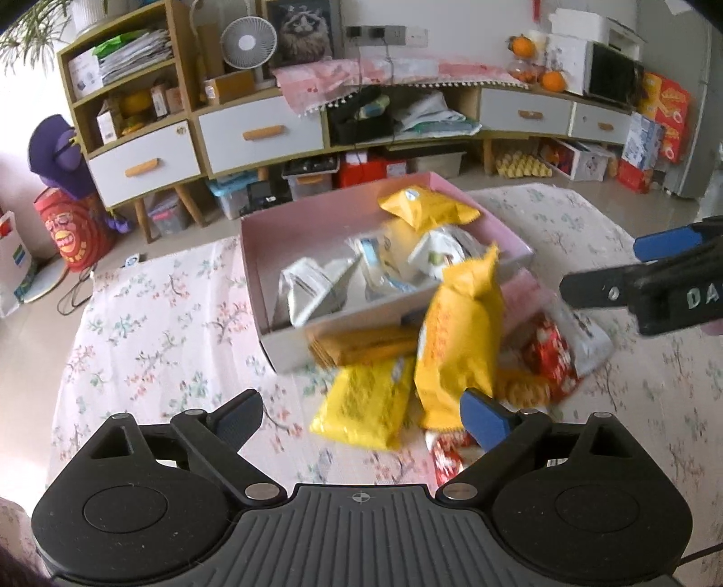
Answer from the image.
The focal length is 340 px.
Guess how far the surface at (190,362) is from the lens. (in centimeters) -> 27.7 centimeters.
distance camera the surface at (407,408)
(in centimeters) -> 23.7 centimeters.
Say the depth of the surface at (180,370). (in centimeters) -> 27.1 centimeters.
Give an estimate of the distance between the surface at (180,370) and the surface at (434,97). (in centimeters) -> 112.2 centimeters.
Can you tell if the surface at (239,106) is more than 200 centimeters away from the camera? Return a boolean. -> False
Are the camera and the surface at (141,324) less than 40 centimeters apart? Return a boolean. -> True
